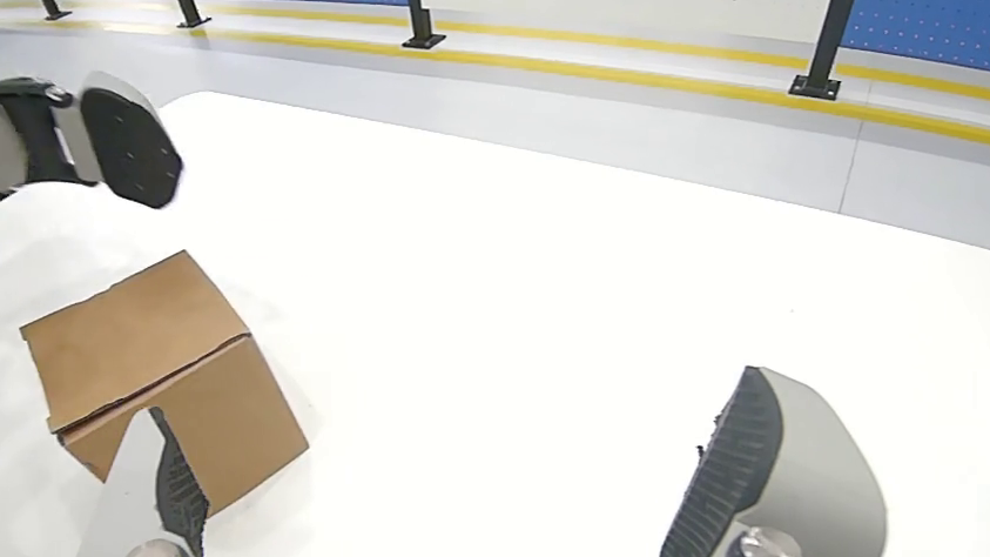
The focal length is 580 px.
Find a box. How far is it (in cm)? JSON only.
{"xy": [162, 337], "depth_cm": 23.2}
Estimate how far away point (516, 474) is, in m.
0.269
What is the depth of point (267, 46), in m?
2.525
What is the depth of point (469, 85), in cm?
201.0
